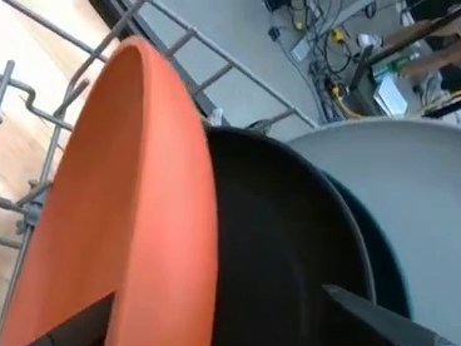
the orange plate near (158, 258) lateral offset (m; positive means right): -0.016
